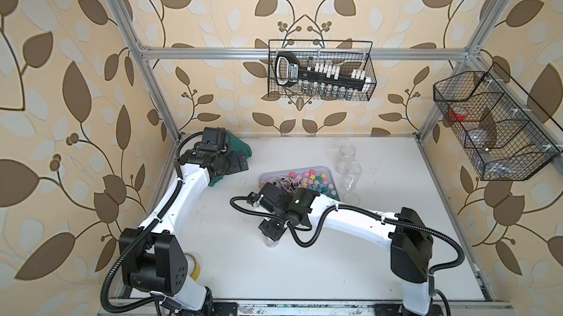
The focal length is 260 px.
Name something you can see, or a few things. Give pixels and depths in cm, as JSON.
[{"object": "clear jar of star candies", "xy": [347, 152], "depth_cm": 102.2}, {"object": "black socket set holder", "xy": [329, 79], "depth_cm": 84.1}, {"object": "red lidded jar in basket", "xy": [460, 115], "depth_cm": 82.7}]
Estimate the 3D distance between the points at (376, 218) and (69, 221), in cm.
74.5
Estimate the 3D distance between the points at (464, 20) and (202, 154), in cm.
94.3
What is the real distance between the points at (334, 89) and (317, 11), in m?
0.254
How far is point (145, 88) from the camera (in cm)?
102.9
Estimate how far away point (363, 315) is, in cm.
76.5
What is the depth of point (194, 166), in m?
0.573
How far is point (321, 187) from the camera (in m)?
1.033
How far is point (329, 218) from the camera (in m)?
0.543
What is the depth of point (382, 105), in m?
1.133
